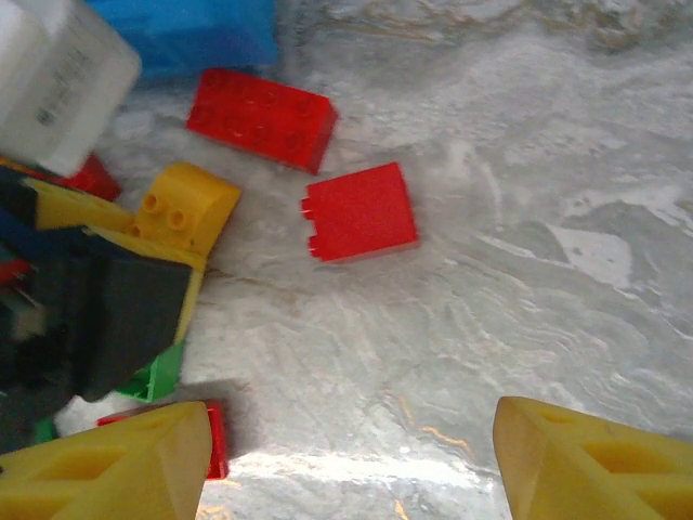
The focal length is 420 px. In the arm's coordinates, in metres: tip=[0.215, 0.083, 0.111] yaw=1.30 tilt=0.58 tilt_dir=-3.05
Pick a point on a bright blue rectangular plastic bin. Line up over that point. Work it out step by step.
Bright blue rectangular plastic bin: pixel (181, 37)
Where the gripper would land: (402, 359)
Error right in the picture ~ -0.076 m
Error up in the picture ~ 0.131 m
Picture right, in the arm's axes = (cos(yaw), sin(yaw)) = (cos(1.30), sin(1.30)) = (0.267, 0.964)
Picture up, in the arm's axes = (-sin(yaw), cos(yaw)) = (-0.964, 0.267)
Move = error right * picture right + error up * picture up = -0.076 * (0.267, 0.964) + 0.131 * (-0.964, 0.267) = (-0.147, -0.038) m
New position = tip + move = (0.215, 0.083) + (-0.147, -0.038) = (0.068, 0.045) m
Length of the move = sqrt((-0.147)**2 + (-0.038)**2) = 0.152 m
Already lined up (within 0.02 m)? 0.152 >= 0.02, so no
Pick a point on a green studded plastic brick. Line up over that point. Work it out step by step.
Green studded plastic brick: pixel (155, 381)
Where the gripper would land: (402, 359)
Error right in the picture ~ -0.110 m
Error up in the picture ~ -0.009 m
Picture right, in the arm's axes = (cos(yaw), sin(yaw)) = (cos(1.30), sin(1.30)) = (0.267, 0.964)
Picture up, in the arm's axes = (-sin(yaw), cos(yaw)) = (-0.964, 0.267)
Move = error right * picture right + error up * picture up = -0.110 * (0.267, 0.964) + (-0.009) * (-0.964, 0.267) = (-0.021, -0.108) m
New position = tip + move = (0.215, 0.083) + (-0.021, -0.108) = (0.194, -0.025) m
Length of the move = sqrt((-0.021)**2 + (-0.108)**2) = 0.110 m
Already lined up (within 0.02 m)? 0.110 >= 0.02, so no
